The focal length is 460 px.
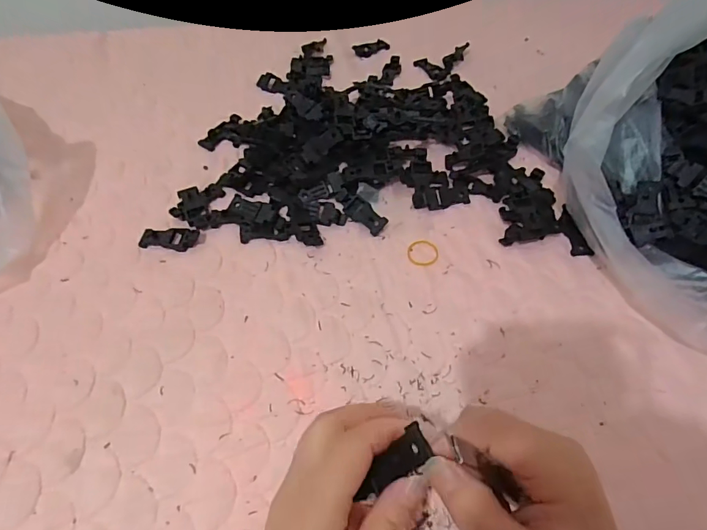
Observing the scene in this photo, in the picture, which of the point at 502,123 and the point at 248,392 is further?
the point at 502,123

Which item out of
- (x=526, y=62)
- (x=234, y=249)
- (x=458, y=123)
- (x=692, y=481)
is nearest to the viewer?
(x=692, y=481)

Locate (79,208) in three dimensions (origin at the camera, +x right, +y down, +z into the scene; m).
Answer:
(-0.272, -0.056, 0.454)

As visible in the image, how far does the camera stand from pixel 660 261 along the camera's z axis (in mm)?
386

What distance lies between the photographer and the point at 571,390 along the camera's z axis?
1.099ft

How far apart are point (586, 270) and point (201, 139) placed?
421 millimetres

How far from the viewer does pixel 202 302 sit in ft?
1.257

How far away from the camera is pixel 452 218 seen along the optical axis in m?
0.442

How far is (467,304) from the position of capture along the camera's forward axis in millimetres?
381

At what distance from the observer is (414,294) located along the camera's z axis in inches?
15.18

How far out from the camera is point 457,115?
530mm

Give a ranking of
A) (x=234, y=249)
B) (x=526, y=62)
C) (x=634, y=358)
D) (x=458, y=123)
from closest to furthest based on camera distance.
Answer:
1. (x=634, y=358)
2. (x=234, y=249)
3. (x=458, y=123)
4. (x=526, y=62)

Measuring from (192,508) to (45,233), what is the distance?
0.295 meters

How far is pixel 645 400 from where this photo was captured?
1.091 feet

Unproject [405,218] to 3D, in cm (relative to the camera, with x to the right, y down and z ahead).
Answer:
(5.0, -4.5, 43.9)

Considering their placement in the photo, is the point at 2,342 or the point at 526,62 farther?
the point at 526,62

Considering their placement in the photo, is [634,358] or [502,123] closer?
[634,358]

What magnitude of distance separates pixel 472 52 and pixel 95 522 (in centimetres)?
66.0

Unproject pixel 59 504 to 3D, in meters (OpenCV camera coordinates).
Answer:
(-0.187, 0.153, 0.292)

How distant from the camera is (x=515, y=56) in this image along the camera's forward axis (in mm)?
617

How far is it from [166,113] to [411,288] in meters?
0.380

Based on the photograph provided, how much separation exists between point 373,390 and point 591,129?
26.8 cm

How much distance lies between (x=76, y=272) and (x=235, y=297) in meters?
0.148
